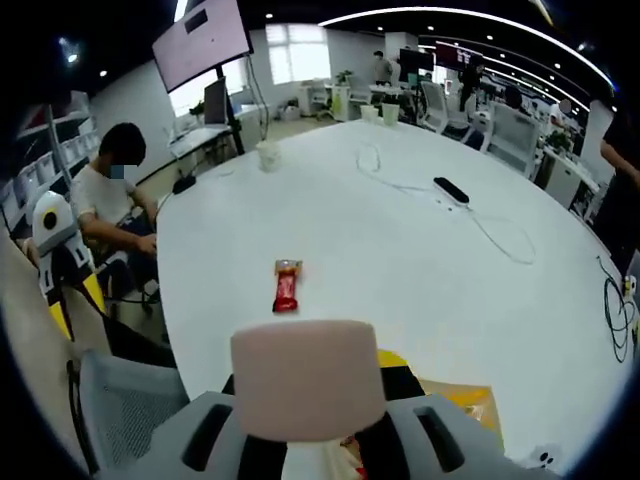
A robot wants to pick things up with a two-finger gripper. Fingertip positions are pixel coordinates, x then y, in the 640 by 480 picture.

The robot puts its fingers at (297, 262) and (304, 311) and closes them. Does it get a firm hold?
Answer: Yes

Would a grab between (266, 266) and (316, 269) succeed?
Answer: Yes

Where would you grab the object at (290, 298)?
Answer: [[272, 287], [302, 286]]

